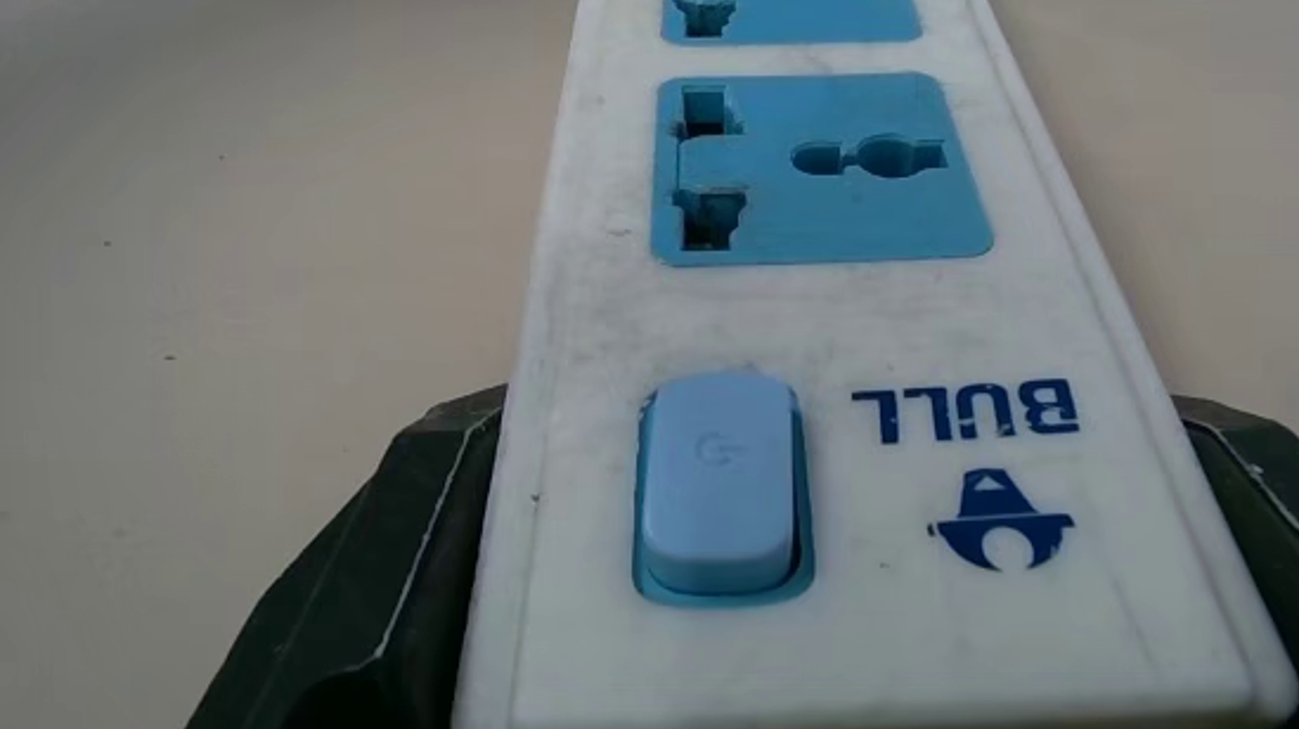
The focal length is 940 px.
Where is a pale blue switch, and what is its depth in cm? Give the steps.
Location: (718, 510)
Edge pixels: (716, 375), (716, 592)
Size in the image = 592 - 375 = 217 px
Actual size ≈ 1.6 cm
Depth = focal length * actual size / size in the image = 940 * 1.6 / 217 = 6.9 cm
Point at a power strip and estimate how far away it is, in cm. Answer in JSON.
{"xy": [855, 533], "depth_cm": 6.6}
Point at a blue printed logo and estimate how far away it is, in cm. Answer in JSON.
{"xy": [990, 505], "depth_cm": 6.7}
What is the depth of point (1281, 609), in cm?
6.4
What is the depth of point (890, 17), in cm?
11.9
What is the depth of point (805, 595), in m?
0.063
